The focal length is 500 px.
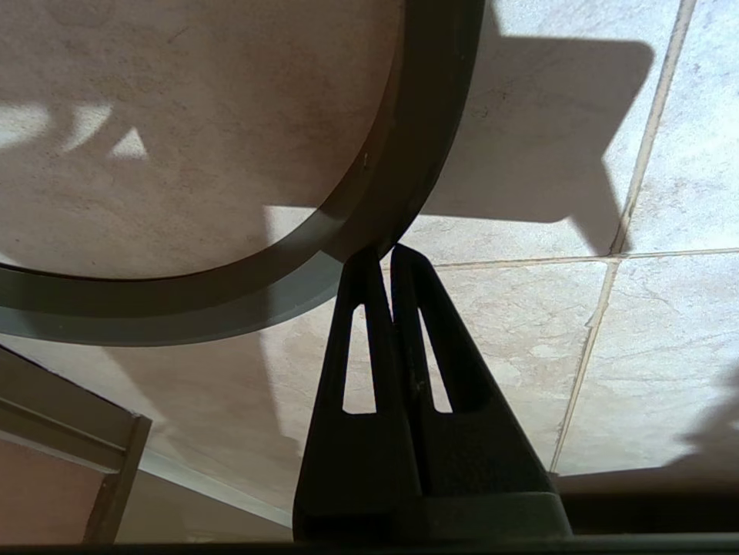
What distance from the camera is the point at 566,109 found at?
0.116 meters

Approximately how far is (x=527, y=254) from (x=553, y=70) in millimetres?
67

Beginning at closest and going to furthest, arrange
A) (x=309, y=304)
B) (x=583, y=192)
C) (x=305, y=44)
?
(x=305, y=44), (x=583, y=192), (x=309, y=304)

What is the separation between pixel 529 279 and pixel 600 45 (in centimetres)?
8.7

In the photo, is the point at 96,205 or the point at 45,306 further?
the point at 45,306

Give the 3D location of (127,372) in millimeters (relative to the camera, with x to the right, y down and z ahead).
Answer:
(-142, 55, 280)

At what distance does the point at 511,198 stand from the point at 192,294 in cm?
11.3

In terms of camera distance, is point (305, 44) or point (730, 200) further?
point (730, 200)

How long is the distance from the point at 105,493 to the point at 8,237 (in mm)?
244

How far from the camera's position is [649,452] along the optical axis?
0.317 meters

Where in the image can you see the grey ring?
(279,286)

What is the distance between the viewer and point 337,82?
0.111m

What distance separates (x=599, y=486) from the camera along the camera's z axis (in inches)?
15.16

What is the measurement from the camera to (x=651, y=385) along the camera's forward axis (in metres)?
0.242

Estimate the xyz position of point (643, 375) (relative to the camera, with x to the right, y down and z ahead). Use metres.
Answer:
(0.124, 0.045, 0.233)

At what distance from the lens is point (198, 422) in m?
0.342

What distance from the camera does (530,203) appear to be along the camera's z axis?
143 mm

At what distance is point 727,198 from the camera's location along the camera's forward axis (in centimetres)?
13.7
